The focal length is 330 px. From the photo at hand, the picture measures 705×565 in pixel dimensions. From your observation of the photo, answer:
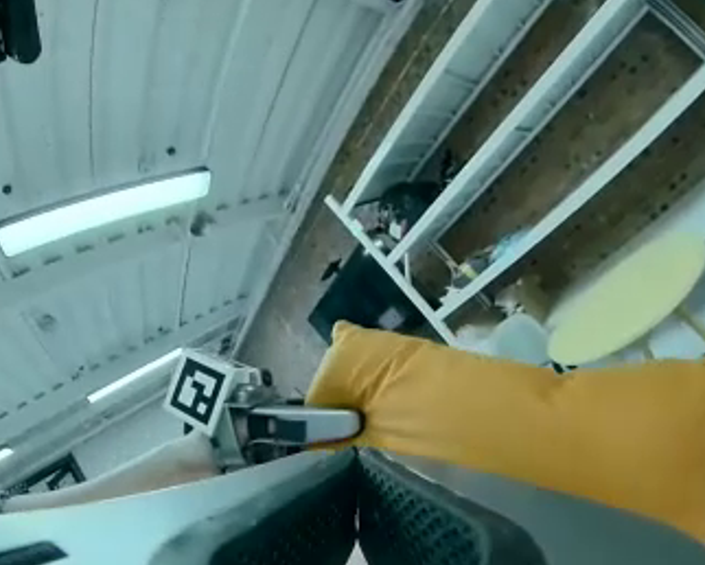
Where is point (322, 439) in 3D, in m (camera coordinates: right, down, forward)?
(-0.026, 0.137, 0.272)

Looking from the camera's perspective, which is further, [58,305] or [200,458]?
[58,305]

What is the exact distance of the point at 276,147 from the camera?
2.799 m

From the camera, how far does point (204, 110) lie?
1946 mm

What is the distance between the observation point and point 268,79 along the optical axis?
2.109 metres

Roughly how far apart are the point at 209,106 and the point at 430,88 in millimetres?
1427

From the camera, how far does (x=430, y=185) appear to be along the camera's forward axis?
1949 mm

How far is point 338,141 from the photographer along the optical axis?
104.70 inches

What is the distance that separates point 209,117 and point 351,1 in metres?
1.275

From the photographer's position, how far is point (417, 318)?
7.736ft

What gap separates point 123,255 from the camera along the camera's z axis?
223.4cm

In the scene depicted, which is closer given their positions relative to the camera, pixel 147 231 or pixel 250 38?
pixel 250 38

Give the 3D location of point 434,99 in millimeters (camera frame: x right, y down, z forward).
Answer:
(422, -955, 1572)

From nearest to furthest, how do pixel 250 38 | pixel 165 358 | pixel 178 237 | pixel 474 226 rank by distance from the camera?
pixel 250 38 → pixel 474 226 → pixel 178 237 → pixel 165 358

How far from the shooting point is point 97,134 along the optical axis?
60.41 inches

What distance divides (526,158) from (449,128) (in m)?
0.545

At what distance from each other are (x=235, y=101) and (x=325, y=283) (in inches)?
78.18

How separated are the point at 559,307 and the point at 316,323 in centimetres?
204.3

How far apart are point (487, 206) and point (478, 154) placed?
774 millimetres

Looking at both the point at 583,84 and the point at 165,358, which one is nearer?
the point at 583,84

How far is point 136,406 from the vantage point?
452.5cm

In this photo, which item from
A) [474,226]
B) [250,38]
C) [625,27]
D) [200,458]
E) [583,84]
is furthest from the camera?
[474,226]

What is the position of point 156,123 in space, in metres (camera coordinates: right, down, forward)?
(-1.207, -0.982, 1.768)
